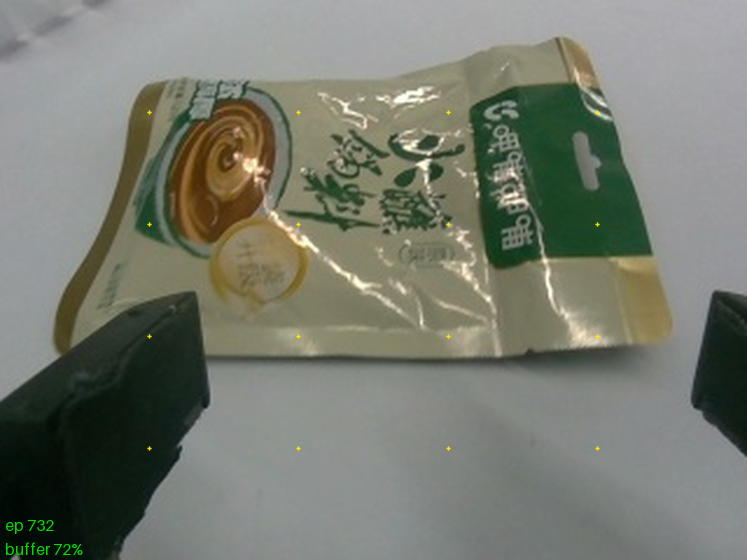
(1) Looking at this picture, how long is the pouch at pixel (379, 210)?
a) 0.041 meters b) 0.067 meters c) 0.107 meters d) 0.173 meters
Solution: d) 0.173 meters
